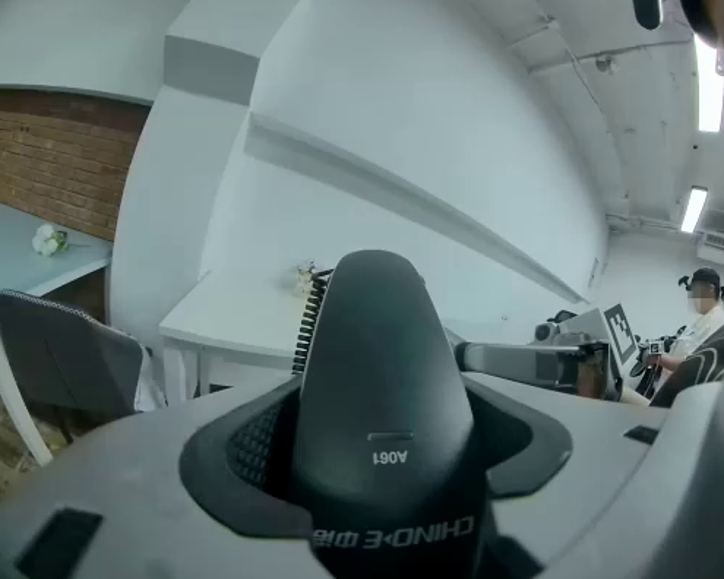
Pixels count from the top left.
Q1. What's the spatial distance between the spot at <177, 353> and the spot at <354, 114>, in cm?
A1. 113.2 centimeters

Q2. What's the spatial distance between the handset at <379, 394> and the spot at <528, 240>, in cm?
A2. 206.6 centimeters

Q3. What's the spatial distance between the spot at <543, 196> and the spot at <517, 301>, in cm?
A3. 106.7 centimeters

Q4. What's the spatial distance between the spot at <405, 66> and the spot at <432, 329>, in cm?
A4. 137.4 centimeters

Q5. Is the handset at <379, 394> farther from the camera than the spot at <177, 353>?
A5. no

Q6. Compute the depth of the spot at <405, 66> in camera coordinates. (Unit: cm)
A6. 80.1 centimeters

